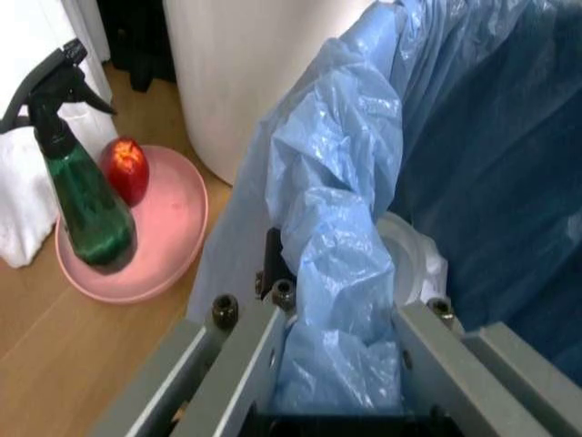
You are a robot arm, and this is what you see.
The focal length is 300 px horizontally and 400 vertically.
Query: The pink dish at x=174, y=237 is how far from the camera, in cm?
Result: 44.6
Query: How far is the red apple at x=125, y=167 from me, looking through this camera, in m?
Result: 0.413
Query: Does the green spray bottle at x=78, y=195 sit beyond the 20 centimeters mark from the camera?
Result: Yes.
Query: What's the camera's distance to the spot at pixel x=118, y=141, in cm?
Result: 41.8
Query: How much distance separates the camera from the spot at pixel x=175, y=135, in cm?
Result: 54.8
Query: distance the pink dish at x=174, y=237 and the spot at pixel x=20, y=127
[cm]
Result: 20.9
